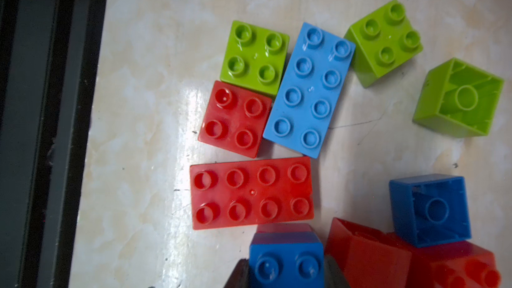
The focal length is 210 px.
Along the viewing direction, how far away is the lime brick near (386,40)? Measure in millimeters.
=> 116 mm
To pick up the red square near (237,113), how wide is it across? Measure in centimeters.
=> 3.1 cm
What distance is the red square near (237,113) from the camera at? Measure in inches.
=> 4.3 in
